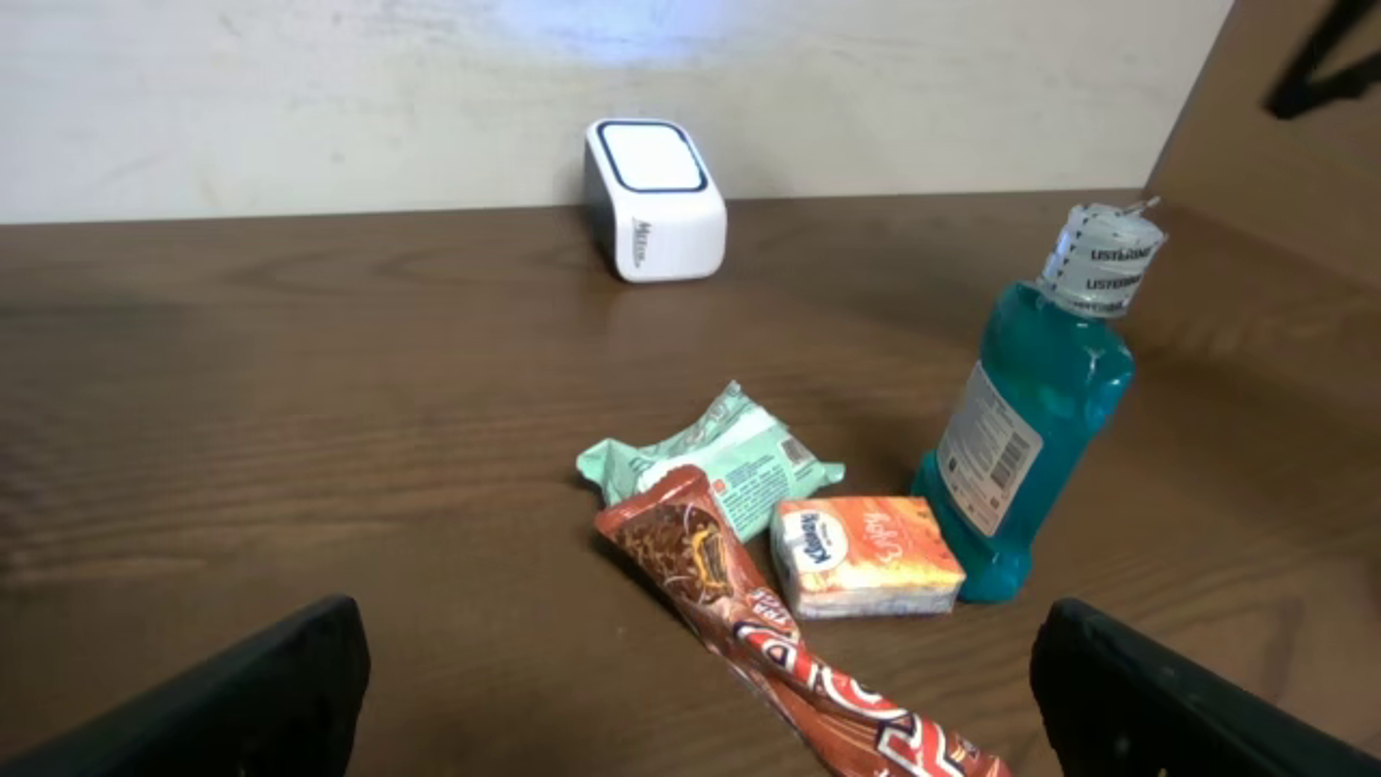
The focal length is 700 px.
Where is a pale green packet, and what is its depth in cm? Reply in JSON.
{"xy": [734, 452], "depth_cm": 33.0}
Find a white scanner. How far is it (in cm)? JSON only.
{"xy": [652, 199], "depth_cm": 50.3}
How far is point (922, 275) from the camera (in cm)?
61.8
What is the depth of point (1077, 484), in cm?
40.8
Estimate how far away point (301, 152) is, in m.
0.518
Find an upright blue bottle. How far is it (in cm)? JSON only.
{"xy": [1026, 441], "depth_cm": 27.8}
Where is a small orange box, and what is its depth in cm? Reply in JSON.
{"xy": [864, 553], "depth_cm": 29.8}
